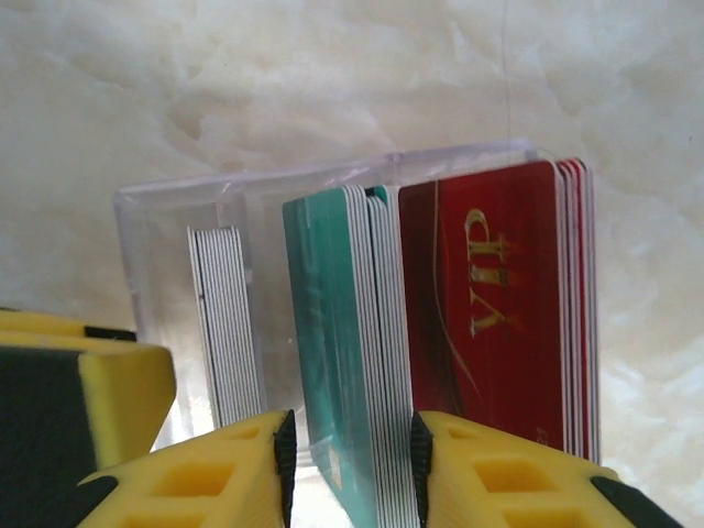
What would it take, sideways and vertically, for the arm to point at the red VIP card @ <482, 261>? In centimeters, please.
Right 2.8 cm and up 3.2 cm.

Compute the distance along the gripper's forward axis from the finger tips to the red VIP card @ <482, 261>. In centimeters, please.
Roughly 1.8 cm.

